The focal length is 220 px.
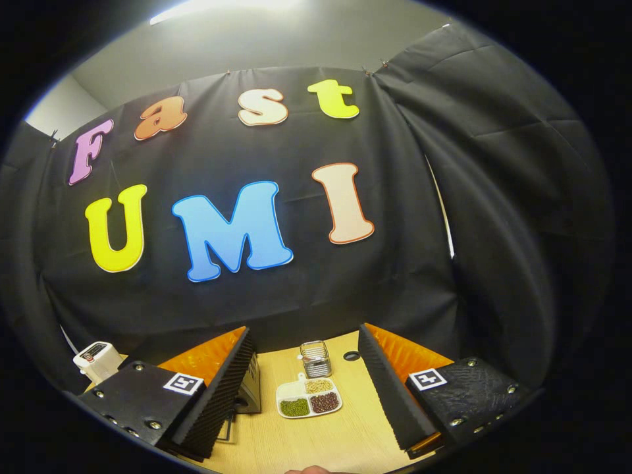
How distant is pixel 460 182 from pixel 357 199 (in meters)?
0.452

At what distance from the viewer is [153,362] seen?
1.559ft

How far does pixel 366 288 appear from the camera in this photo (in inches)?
28.42

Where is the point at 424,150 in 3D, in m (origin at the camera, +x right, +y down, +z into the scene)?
(0.498, -0.442, 0.791)

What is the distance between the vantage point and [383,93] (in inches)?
31.80

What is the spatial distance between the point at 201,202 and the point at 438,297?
0.984 m

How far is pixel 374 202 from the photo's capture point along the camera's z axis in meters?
0.750

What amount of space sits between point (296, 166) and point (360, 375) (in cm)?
75.3

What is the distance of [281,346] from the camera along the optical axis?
0.625 m

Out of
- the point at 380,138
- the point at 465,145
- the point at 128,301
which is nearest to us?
the point at 128,301

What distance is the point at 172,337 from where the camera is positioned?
1.683ft

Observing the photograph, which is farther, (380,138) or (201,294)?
(380,138)

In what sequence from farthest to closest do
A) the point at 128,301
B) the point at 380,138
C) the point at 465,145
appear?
1. the point at 380,138
2. the point at 465,145
3. the point at 128,301

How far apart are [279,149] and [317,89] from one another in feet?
1.529

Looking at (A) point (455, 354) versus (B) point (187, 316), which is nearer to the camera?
(B) point (187, 316)

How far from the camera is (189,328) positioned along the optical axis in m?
0.535

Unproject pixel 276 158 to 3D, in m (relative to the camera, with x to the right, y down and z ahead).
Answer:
(-0.128, -0.300, 0.662)

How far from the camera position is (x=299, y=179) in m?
0.679

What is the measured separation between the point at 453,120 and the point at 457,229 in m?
0.523

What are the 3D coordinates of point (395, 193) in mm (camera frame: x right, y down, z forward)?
(312, -194, 772)

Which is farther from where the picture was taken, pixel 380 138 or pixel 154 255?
pixel 380 138

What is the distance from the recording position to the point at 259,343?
605 millimetres

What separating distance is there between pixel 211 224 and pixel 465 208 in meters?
0.926
